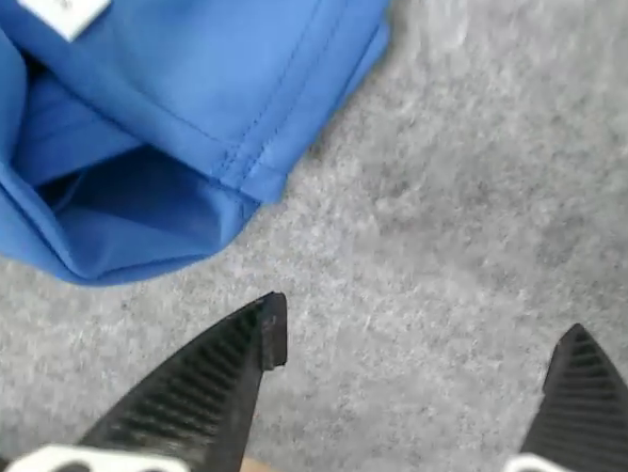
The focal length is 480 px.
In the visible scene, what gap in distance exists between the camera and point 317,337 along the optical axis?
0.616 feet

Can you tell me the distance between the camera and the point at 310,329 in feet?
0.61

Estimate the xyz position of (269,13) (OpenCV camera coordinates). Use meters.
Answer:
(-0.012, -0.061, 0.132)

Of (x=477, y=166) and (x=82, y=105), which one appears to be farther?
(x=477, y=166)

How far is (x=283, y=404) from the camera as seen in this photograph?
0.20m

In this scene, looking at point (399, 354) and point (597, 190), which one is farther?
point (399, 354)

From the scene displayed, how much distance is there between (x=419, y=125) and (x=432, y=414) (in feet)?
0.40

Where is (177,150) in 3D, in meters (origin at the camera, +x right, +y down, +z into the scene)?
(-0.039, -0.025, 0.138)

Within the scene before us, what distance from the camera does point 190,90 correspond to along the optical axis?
0.14 m

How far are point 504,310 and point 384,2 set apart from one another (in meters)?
0.12

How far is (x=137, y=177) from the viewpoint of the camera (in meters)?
0.14

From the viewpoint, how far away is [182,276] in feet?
0.58

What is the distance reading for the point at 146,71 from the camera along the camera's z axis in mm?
133

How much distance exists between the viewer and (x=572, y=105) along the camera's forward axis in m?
0.15

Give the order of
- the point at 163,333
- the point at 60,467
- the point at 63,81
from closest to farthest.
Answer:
the point at 60,467 → the point at 63,81 → the point at 163,333

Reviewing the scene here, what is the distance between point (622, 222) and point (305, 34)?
128mm

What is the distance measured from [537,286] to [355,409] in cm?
8.8

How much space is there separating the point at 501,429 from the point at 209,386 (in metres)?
0.16

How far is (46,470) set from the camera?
2.78 inches

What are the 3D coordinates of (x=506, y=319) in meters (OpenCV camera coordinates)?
(0.074, 0.032, 0.185)

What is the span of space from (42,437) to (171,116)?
158 mm

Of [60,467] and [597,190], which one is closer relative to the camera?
[60,467]

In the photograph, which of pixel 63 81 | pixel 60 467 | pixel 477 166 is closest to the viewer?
pixel 60 467
